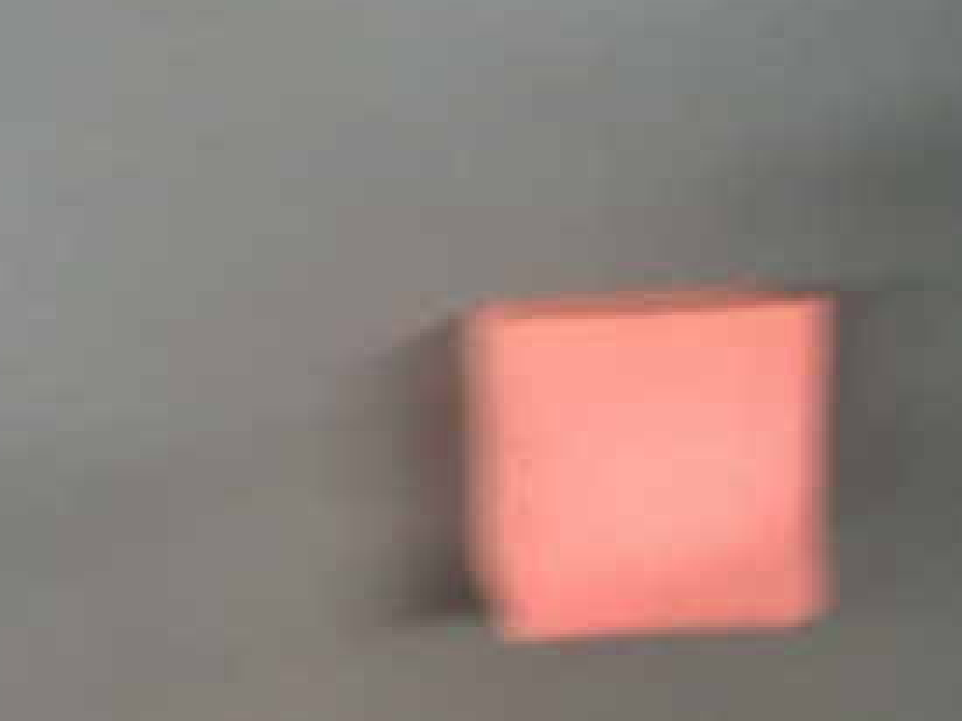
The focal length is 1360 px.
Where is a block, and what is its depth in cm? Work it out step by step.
Pixel: (645, 463)
Endpoints: (645, 300), (659, 632)
Size in pixels = √((659 − 645)² + (632 − 300)²) = 332 px
Actual size ≈ 6.7 cm
Depth = focal length × actual size ÷ size in pixels = 1360 × 6.7 ÷ 332 = 27.4 cm
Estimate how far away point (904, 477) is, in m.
0.310
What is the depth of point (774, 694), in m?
0.324
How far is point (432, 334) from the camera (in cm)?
30.5
